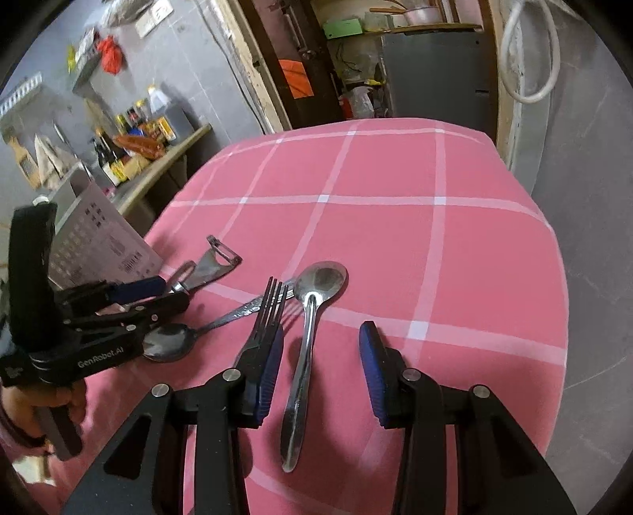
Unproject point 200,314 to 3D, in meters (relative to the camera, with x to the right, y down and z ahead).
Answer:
(-0.096, 0.038, 0.182)

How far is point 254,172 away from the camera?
27.8 centimetres

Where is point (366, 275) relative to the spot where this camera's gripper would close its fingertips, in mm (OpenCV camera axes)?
(29, -32, 19)

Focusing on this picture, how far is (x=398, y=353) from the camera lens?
0.306 feet

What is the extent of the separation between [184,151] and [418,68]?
2.909 ft

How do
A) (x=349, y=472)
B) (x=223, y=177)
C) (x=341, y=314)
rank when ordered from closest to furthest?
(x=349, y=472) < (x=341, y=314) < (x=223, y=177)

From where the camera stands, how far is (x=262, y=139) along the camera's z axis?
0.33 m

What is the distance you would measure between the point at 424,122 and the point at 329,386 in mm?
279

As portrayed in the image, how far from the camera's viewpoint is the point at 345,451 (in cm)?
9.1

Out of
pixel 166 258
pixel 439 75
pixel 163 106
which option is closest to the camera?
pixel 166 258

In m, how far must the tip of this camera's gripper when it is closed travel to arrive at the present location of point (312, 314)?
0.01

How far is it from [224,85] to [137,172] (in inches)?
16.47

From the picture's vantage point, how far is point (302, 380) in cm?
11.9

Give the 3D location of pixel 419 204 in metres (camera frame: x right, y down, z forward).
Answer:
(0.076, -0.047, 0.167)

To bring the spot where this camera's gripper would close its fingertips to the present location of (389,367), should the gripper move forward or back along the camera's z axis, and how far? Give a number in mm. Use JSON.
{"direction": "back", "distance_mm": 44}

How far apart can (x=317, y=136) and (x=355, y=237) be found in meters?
0.17

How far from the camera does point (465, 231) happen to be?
13.8 cm

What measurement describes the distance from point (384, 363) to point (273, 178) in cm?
23.0

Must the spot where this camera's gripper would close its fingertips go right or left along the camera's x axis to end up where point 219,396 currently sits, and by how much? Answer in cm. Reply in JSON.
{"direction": "left", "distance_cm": 3.1}

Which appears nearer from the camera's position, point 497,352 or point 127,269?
point 497,352

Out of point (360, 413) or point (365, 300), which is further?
point (365, 300)

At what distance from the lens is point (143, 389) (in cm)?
14.5

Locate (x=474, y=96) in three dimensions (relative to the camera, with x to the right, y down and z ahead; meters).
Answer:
(0.636, -0.691, 0.647)

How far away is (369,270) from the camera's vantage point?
0.492 ft

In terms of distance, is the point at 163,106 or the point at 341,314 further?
the point at 163,106

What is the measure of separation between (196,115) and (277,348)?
879mm

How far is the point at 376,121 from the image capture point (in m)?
0.26
